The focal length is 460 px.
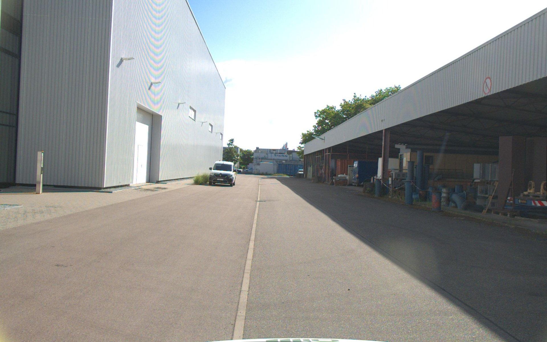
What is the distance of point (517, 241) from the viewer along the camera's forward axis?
10.4 metres

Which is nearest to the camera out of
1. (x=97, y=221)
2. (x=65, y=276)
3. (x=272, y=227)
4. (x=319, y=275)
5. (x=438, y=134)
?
(x=65, y=276)

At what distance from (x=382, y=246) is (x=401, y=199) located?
15.2 metres

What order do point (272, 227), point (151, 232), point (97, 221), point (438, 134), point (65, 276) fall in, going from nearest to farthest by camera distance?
point (65, 276) → point (151, 232) → point (97, 221) → point (272, 227) → point (438, 134)

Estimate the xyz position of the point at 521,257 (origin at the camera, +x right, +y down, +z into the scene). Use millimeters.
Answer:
(4460, 1553, 8422)

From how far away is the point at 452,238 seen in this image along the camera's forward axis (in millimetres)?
10613

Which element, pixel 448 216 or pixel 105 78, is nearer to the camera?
pixel 448 216

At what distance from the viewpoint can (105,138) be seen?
20343 millimetres

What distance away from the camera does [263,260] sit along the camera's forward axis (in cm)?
782

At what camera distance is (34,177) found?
20.3m

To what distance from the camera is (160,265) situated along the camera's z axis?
22.5 ft

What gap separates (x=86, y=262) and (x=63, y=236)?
2383mm

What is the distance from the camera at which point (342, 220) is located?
14.1 meters

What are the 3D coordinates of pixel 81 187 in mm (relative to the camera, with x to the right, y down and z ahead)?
(-8765, 836, 20480)

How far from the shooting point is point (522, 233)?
38.0 feet

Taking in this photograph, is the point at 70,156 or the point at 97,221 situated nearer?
the point at 97,221

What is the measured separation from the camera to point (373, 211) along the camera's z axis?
1717cm

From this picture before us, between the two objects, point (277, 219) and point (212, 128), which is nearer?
point (277, 219)

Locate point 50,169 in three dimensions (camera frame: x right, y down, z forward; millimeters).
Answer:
(-9962, 52, 20120)

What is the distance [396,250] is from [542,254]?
2702 mm

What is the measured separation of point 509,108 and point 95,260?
78.1ft

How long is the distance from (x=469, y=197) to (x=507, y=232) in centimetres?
811

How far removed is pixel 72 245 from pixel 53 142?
14.3 m
